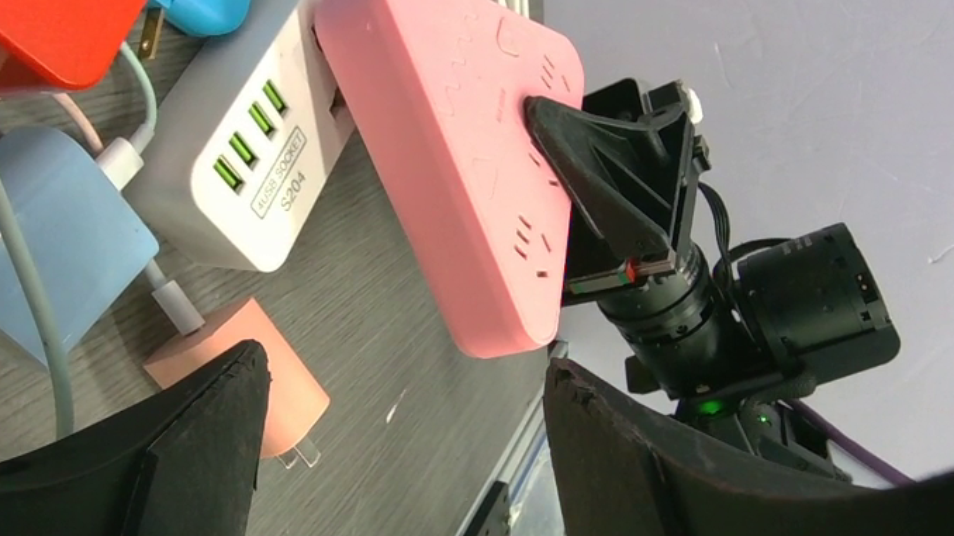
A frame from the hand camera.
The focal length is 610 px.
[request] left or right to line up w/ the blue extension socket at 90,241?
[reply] left
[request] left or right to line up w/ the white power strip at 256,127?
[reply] left
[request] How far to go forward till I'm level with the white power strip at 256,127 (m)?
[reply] 0.074 m
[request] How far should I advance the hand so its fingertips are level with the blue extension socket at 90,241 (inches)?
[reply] 0.8 in
